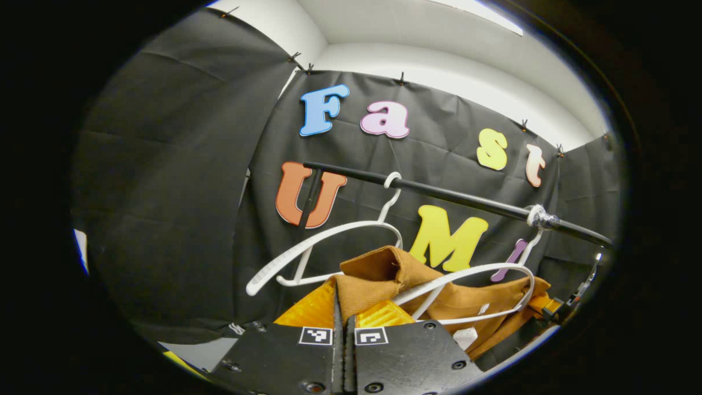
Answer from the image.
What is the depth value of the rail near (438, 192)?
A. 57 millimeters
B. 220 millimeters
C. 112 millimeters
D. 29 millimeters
B.
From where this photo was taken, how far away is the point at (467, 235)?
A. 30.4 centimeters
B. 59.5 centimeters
B.
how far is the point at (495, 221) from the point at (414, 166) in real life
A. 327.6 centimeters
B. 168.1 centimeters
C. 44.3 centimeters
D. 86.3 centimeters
C.
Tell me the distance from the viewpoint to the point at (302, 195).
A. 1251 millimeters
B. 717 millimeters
B.
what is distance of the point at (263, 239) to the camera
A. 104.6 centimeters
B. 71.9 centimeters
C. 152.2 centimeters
B.
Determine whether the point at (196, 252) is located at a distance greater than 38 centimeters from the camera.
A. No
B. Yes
B.
